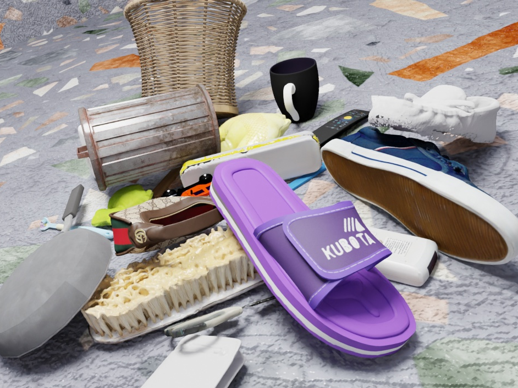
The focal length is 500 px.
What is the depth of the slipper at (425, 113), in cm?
65.3
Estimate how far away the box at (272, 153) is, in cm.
75.3
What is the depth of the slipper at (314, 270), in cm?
50.4
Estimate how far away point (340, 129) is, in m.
0.837
